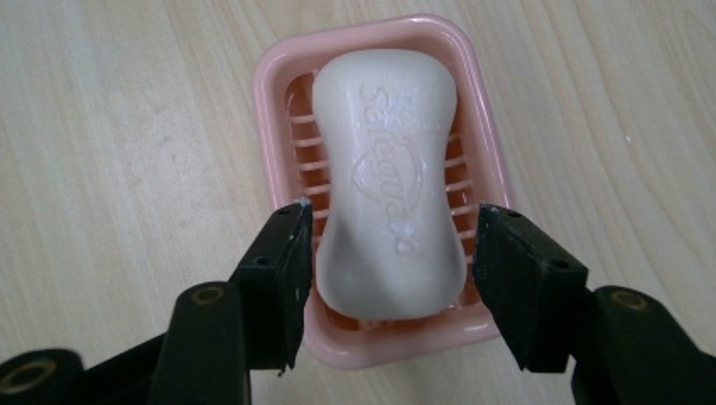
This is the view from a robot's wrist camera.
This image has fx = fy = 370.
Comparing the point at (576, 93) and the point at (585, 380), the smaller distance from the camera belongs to the point at (585, 380).
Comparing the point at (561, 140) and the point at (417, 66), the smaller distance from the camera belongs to the point at (417, 66).
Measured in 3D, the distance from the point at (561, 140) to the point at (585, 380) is 13cm.
